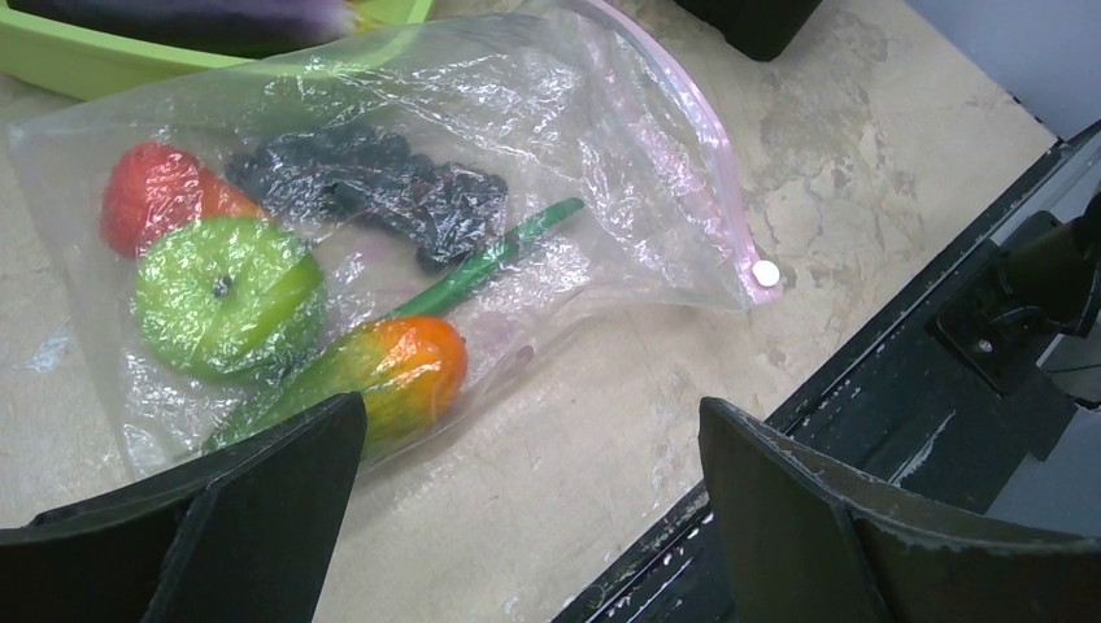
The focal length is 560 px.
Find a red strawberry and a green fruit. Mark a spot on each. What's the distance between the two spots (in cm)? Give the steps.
Red strawberry: at (166, 191), depth ≈ 24.4 cm
Green fruit: at (231, 279), depth ≈ 23.2 cm
Difference across the image ≈ 5.3 cm
Depth difference = 24.4 − 23.2 = 1.2 cm
Straight-line distance = √(difference across the image² + depth difference²) = √(5.3² + 1.2²) = 5.4 cm
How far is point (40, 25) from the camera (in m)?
0.251
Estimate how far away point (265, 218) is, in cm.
24.4
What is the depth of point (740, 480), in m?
0.114
